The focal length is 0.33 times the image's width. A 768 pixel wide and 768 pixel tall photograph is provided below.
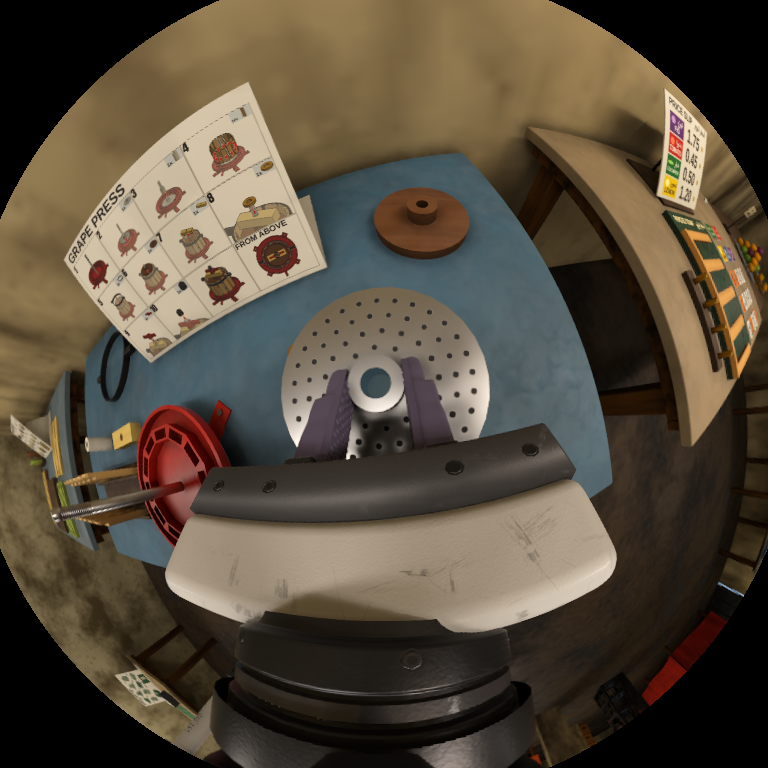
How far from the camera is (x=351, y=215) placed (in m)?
0.349

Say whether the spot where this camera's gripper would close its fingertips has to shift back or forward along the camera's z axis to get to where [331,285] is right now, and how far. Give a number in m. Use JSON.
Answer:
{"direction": "forward", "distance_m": 0.183}

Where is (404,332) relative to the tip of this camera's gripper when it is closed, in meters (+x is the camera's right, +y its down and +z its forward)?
(0.018, -0.030, 0.011)

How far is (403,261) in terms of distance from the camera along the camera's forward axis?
329 mm

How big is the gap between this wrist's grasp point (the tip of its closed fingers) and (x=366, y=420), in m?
0.029

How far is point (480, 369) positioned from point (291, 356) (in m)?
0.130

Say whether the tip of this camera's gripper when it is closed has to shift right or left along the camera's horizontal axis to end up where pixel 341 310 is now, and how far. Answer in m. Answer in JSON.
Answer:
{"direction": "left", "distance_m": 0.026}

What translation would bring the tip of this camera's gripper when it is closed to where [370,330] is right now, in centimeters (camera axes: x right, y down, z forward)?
(-0.5, -3.2, 1.4)

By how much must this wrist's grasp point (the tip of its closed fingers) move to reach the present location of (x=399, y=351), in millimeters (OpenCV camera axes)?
(14, -17, 10)

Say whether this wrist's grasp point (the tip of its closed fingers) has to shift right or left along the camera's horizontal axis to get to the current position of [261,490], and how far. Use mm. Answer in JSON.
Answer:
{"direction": "left", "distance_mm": 30}

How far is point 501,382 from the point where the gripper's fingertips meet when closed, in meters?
0.211

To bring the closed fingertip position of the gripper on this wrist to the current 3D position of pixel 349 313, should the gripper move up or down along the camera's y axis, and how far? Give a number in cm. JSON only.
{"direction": "up", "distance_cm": 4.5}

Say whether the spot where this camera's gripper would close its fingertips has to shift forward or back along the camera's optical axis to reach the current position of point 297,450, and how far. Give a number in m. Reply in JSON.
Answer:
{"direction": "back", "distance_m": 0.060}

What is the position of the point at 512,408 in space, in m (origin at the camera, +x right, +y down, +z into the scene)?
(0.164, 0.031, 0.292)

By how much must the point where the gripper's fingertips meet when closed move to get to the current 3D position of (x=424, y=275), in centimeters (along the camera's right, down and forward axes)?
(6.0, -14.6, 17.1)

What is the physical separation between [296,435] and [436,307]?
130mm

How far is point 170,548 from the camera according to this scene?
321 millimetres

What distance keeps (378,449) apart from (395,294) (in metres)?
0.105

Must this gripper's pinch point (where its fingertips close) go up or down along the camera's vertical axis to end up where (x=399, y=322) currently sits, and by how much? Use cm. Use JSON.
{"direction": "up", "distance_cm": 3.7}

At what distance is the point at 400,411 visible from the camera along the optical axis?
0.158m
